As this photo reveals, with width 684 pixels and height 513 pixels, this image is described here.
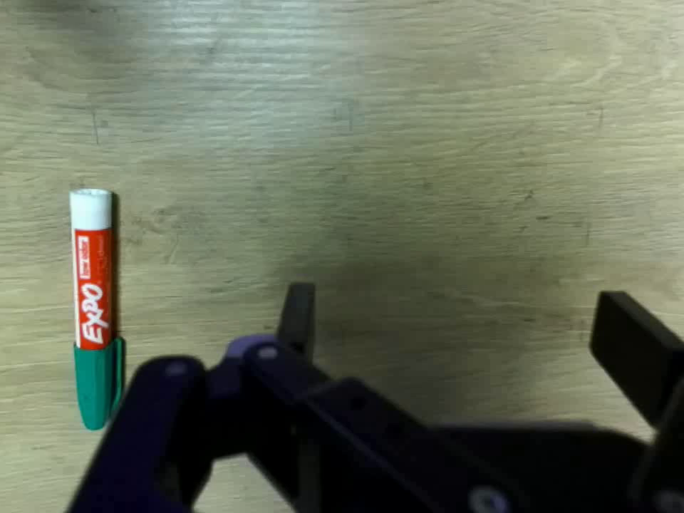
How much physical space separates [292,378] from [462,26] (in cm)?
21.5

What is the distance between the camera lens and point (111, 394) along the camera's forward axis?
0.949 ft

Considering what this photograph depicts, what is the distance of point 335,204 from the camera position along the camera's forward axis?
0.277 meters

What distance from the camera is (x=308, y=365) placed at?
0.113 m

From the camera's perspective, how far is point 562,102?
27.0 centimetres

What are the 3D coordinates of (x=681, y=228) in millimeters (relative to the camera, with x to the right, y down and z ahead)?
(193, -16, 295)

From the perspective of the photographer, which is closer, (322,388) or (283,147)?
(322,388)

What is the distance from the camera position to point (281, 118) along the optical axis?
263 mm

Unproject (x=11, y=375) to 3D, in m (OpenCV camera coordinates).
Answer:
(-0.183, 0.066, 0.291)

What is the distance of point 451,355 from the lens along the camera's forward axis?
0.308 m

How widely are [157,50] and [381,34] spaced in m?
0.107

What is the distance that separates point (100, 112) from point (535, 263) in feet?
0.795

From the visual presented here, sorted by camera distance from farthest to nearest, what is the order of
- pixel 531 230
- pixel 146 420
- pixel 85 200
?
1. pixel 531 230
2. pixel 85 200
3. pixel 146 420

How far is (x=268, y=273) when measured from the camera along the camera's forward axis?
0.936ft

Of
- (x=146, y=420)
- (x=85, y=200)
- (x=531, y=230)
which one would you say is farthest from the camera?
(x=531, y=230)

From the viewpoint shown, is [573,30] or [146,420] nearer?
[146,420]

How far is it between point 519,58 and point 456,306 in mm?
135

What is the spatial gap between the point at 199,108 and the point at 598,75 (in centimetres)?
20.3

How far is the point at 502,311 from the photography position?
0.991 feet

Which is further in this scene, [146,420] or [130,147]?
[130,147]

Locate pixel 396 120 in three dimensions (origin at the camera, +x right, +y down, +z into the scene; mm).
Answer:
(28, -70, 267)

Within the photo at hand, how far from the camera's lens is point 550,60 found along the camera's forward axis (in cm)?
26.4

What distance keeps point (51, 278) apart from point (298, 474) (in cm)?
23.1
